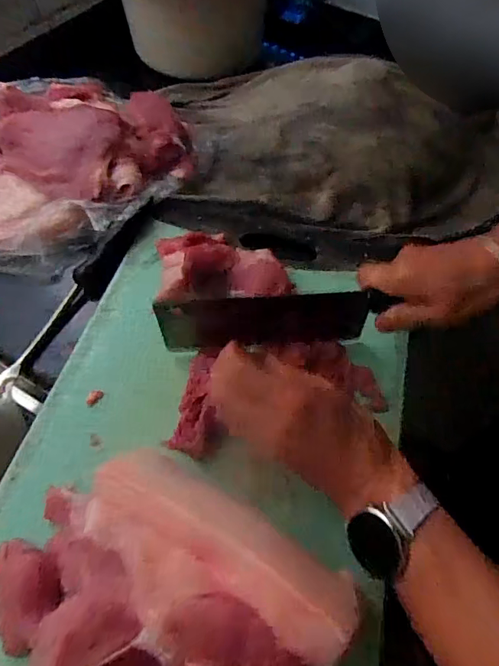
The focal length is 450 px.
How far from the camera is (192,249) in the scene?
0.426 meters

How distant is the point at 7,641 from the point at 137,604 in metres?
0.117

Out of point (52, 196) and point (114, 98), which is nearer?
point (52, 196)

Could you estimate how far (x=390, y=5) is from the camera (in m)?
0.652

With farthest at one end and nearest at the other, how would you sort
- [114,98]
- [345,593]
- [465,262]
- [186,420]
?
[114,98] > [186,420] > [465,262] > [345,593]

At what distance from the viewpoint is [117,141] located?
46.7 centimetres

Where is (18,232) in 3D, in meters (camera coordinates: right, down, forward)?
(-0.225, -0.110, 0.469)

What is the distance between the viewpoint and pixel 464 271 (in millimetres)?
321

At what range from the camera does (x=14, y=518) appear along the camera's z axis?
0.384 m

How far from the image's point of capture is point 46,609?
34.2 centimetres

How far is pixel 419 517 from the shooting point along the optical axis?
28.7 cm

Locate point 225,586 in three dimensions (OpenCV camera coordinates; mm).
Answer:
(-9, 135, 282)

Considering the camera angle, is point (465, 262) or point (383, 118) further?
point (383, 118)

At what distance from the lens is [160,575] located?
0.959ft

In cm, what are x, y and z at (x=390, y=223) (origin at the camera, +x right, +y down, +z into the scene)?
(16.6, -13.1, 48.6)

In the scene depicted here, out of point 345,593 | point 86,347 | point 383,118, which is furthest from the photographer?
point 383,118

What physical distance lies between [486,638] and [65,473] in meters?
0.309

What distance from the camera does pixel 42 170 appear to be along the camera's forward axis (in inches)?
18.34

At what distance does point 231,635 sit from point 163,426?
0.572 ft

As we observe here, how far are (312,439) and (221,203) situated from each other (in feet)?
0.995

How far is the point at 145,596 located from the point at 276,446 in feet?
0.351

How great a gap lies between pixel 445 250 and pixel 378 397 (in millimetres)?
147

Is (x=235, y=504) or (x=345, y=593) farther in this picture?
(x=235, y=504)
